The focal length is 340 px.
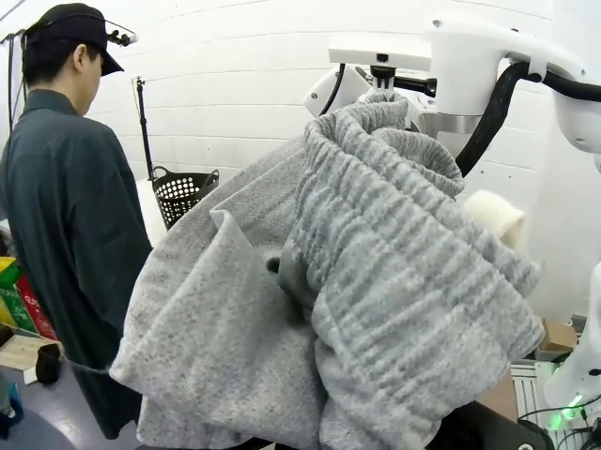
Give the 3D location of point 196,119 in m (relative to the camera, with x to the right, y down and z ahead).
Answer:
(-0.590, -0.633, 1.820)

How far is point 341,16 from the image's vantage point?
4.461ft

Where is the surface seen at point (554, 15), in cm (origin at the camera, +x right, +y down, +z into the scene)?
(117.6, -99.0, 100.0)

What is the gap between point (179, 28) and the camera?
1588 mm

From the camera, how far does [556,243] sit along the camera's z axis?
1.44 metres

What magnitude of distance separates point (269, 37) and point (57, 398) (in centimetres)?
222.5

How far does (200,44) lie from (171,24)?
0.809ft

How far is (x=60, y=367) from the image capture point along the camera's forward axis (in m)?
1.54

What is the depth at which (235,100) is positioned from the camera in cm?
169.9

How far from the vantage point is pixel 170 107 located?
1.83 m

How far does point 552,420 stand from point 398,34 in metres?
1.57

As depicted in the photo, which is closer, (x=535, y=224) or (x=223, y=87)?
(x=535, y=224)

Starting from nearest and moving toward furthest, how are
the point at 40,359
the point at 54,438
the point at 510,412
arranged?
the point at 510,412
the point at 54,438
the point at 40,359

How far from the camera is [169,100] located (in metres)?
1.81

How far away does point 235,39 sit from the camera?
1547 millimetres

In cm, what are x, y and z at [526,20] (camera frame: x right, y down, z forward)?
(103.2, -95.5, 107.5)

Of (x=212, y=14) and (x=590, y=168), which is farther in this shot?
(x=212, y=14)

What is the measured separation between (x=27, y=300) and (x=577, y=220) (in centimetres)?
313.5

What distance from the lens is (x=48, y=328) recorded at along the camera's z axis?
164.3 cm

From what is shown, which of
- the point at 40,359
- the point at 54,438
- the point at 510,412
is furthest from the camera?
the point at 40,359

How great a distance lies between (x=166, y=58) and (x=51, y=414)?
2.10 meters

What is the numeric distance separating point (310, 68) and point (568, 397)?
1.64 metres

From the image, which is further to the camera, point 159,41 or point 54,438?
point 159,41
